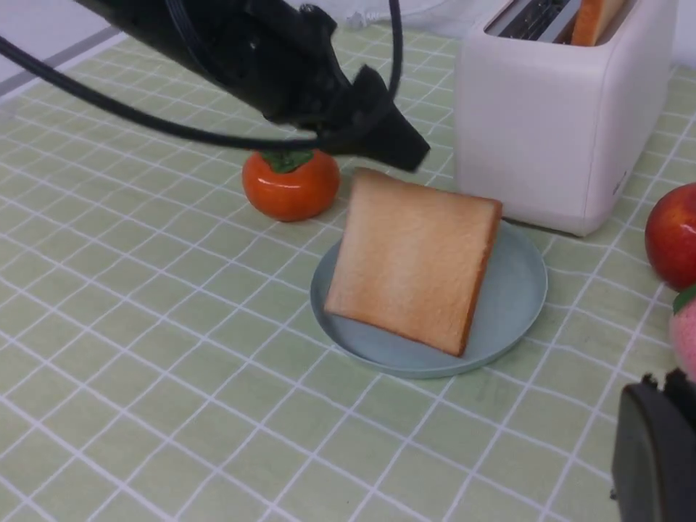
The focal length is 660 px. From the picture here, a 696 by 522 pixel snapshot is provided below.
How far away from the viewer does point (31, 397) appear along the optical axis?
51.5cm

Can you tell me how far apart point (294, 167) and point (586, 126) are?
0.849 ft

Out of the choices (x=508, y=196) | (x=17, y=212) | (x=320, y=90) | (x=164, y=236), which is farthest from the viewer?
(x=17, y=212)

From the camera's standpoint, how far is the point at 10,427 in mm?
496

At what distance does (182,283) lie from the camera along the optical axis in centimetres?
58.8

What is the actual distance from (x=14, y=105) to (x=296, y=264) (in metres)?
0.587

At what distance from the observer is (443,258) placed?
1.559 feet

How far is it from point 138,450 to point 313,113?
26.0 cm

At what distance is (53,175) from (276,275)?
349mm

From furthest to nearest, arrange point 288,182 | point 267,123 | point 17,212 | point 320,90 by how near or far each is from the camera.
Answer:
1. point 267,123
2. point 17,212
3. point 288,182
4. point 320,90

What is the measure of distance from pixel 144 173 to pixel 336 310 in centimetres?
34.7

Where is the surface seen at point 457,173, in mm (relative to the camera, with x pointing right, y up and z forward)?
(92, 73, 546)

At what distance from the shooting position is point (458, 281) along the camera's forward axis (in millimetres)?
468

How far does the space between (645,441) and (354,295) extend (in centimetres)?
41.2

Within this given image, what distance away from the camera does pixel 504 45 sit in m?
0.469

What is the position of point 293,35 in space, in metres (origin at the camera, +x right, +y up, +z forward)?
(-0.029, 0.122, 0.365)

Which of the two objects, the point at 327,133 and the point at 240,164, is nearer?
the point at 327,133

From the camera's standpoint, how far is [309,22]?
0.376m

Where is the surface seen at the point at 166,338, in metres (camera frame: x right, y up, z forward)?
(-0.144, -0.062, 0.539)

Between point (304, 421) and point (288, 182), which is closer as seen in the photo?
point (304, 421)

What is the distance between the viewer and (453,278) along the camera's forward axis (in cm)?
47.0

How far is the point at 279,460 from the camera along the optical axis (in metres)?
0.433

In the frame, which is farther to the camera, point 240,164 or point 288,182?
point 240,164
